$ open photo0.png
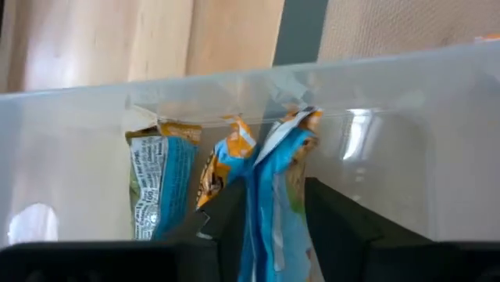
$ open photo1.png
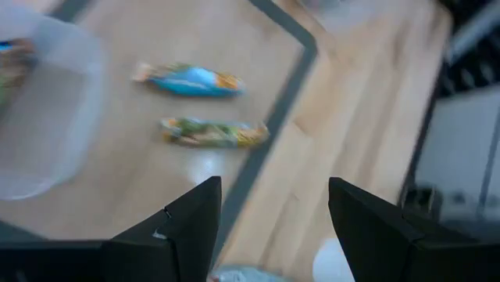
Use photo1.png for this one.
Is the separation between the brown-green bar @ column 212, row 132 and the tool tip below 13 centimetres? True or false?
false

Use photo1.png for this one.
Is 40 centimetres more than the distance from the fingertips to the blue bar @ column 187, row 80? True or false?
true

